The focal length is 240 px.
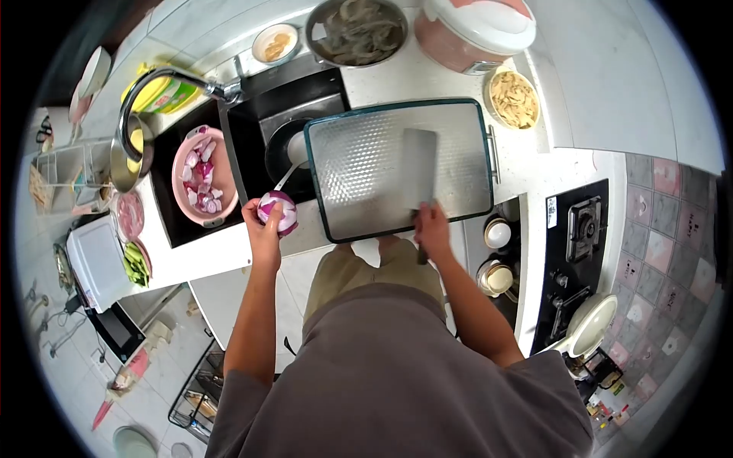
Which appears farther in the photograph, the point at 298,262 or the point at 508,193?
the point at 298,262

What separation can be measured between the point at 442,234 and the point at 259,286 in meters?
0.363

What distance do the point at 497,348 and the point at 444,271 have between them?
180mm

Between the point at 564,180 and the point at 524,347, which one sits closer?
the point at 564,180

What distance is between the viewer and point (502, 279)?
119.4 cm

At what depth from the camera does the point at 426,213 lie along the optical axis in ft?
1.566

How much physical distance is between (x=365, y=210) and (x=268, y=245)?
0.765 ft

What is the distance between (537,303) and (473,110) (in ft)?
2.271

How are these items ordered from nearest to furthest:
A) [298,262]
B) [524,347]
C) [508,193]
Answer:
[508,193], [524,347], [298,262]

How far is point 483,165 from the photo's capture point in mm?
515

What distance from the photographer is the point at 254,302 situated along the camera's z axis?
345mm

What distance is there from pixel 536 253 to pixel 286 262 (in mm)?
1330

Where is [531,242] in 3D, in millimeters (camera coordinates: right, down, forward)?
(489, 38, 607)

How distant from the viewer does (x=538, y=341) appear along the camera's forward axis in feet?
3.365

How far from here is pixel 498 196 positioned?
21.81 inches

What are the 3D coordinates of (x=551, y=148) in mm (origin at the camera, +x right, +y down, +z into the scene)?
(480, -220, 470)

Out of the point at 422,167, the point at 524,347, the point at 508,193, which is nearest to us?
the point at 422,167

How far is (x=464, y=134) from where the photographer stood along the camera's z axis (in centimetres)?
49.1

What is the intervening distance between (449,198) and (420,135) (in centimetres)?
16.2

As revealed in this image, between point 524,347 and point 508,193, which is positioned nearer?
point 508,193

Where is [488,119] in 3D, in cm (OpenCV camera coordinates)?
(29.5, -28.4, 50.2)

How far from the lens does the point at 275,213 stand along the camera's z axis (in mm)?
378

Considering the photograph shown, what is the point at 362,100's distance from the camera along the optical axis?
47.9 centimetres
